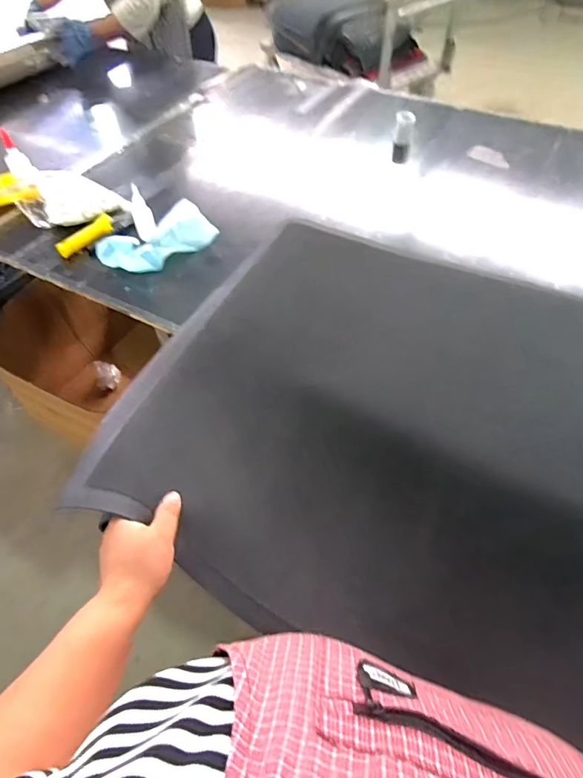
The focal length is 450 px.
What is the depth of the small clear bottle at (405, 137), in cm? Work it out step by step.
Endpoints: (407, 110), (400, 164)
True size ≈ 16.0 cm
Size in pixels = √((407 - 400)² + (164 - 110)²) = 54 px
Depth = focal length × true size / size in pixels = 450 × 16.0 / 54 = 133.3 cm
